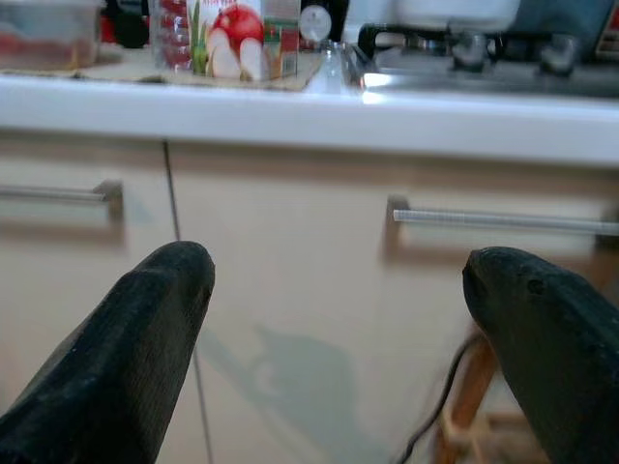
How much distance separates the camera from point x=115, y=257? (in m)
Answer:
0.376 meters
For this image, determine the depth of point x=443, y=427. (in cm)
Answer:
46.4 centimeters
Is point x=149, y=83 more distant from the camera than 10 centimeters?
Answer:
Yes
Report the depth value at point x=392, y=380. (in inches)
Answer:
17.3 inches
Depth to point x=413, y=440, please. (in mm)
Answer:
489 millimeters
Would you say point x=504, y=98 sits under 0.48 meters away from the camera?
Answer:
Yes
